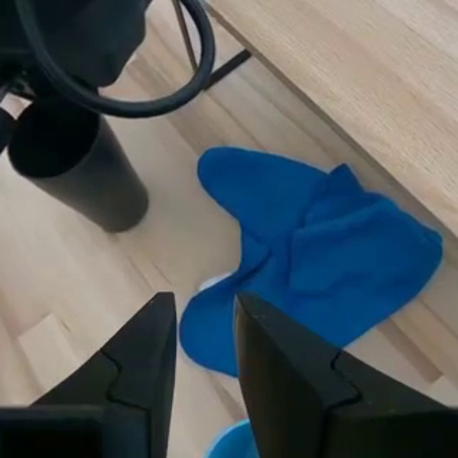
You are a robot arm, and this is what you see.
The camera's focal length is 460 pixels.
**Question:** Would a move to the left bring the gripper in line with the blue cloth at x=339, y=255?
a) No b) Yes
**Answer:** a) No

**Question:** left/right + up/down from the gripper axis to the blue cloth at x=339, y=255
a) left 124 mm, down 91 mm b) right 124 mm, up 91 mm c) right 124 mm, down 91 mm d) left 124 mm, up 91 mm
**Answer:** c) right 124 mm, down 91 mm

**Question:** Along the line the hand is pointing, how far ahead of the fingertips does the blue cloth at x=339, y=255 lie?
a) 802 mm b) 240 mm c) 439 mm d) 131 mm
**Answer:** b) 240 mm

